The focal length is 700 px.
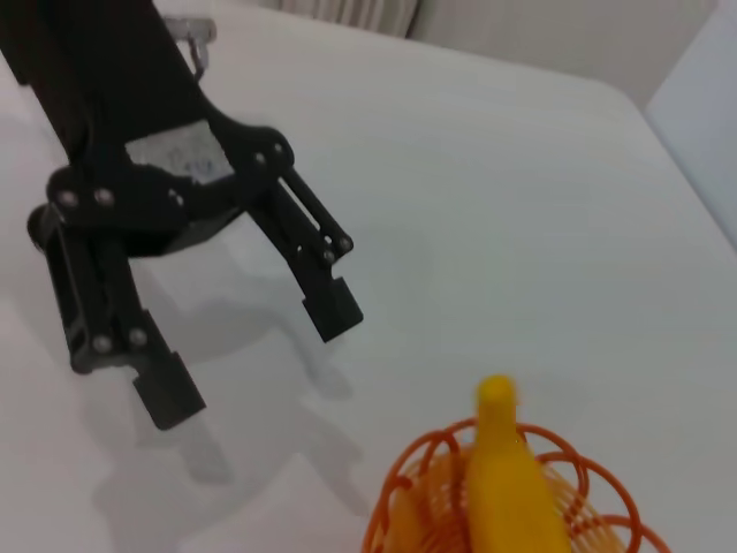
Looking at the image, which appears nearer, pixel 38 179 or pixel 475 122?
pixel 38 179

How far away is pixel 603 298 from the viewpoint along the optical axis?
1.378ft

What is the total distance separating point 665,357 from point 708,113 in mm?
266

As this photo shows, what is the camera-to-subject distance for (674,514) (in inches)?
12.86

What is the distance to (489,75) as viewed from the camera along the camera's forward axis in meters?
0.57

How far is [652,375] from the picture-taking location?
0.39 metres

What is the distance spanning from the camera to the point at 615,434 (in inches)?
13.74

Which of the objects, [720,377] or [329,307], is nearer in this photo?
[329,307]

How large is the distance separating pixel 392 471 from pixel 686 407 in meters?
0.19

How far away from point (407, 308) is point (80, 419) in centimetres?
16.5

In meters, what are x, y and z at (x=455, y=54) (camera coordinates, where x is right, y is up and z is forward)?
(0.066, 0.185, 0.581)

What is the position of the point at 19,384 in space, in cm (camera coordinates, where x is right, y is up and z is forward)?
(-13.9, -4.1, 27.4)

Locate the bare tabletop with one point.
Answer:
[484, 196]

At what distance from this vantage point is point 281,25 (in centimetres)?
52.5

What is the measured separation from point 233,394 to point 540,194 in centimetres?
27.1

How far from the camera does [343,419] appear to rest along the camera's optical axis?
307mm

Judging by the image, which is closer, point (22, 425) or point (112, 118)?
point (112, 118)

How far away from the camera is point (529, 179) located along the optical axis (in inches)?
19.10
